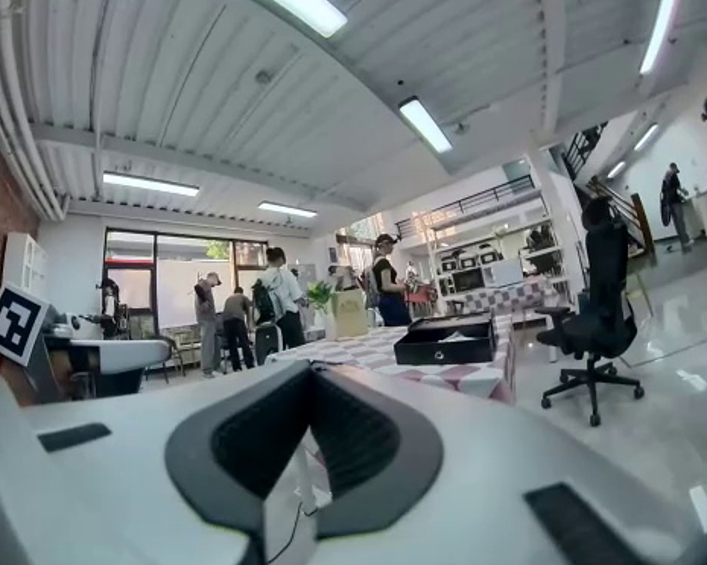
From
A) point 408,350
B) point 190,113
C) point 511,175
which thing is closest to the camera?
point 408,350

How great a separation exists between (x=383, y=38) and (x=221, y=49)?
1.359m

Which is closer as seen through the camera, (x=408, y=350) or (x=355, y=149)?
(x=408, y=350)

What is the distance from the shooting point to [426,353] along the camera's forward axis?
57.8 cm

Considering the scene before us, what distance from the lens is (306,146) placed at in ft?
8.509

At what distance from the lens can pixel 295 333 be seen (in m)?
2.139

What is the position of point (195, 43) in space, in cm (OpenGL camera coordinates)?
(-110.6, 176.9, -86.5)

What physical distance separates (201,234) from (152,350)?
194.66 inches

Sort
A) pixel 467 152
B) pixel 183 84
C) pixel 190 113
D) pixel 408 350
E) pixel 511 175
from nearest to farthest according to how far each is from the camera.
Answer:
pixel 408 350 → pixel 183 84 → pixel 190 113 → pixel 467 152 → pixel 511 175

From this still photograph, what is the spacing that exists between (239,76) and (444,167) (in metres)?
3.486

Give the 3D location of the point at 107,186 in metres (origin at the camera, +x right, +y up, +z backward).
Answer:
(-3.618, 1.316, -1.989)

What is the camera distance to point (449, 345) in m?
0.546

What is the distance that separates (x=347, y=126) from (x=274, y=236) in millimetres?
3301

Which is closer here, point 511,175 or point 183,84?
point 183,84

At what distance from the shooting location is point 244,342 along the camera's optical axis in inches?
119.85

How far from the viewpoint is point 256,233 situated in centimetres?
488.7

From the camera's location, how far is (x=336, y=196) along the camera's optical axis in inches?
167.72

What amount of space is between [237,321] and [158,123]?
2.711 metres

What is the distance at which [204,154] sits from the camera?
7.136ft

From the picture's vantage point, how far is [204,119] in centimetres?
165.1

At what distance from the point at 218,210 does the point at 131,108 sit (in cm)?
275.1

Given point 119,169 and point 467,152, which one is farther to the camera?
point 467,152

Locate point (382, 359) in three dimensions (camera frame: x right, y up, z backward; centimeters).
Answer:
(9.1, -23.5, -70.8)
